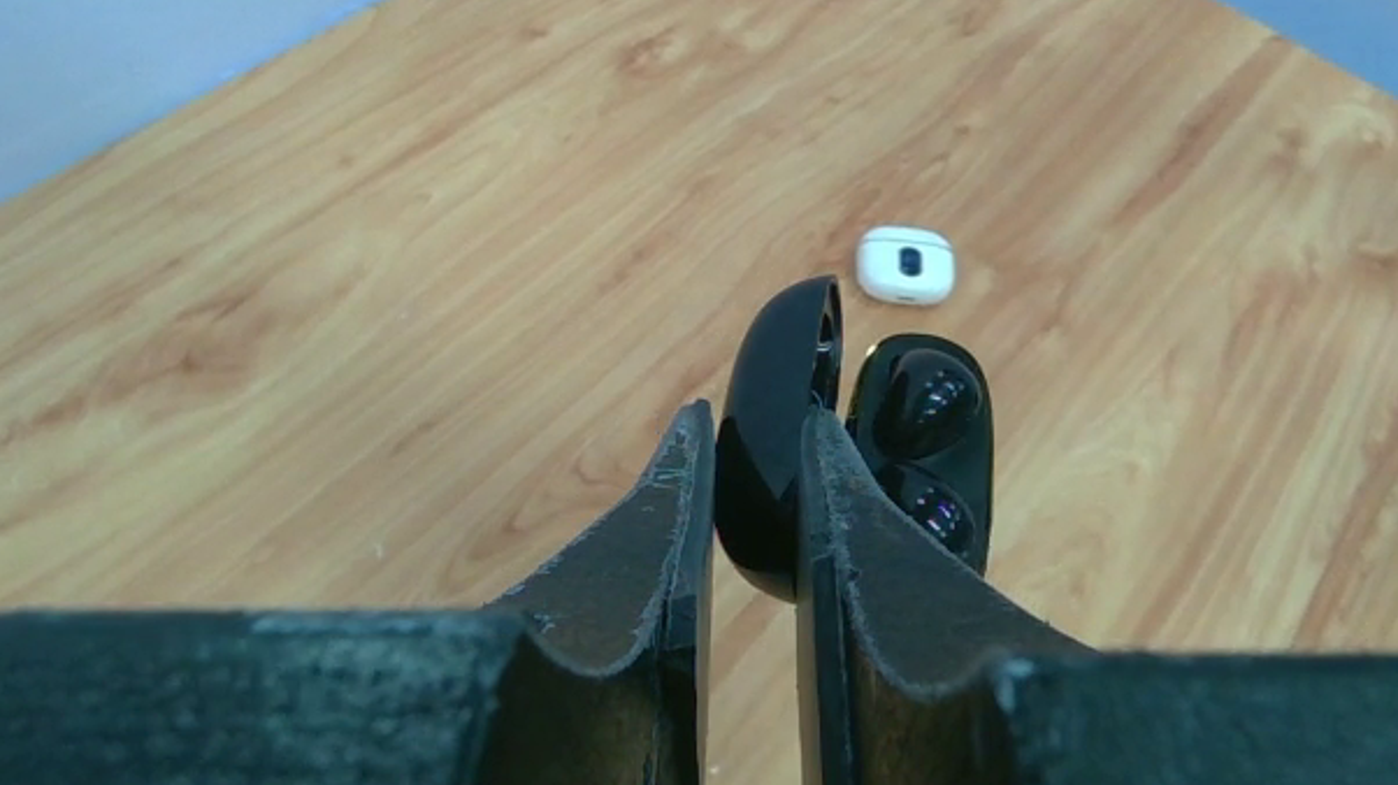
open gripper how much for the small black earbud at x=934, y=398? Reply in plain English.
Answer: The small black earbud at x=934, y=398: about 14 mm.
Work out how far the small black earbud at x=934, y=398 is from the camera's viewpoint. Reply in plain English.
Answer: 156 mm from the camera.
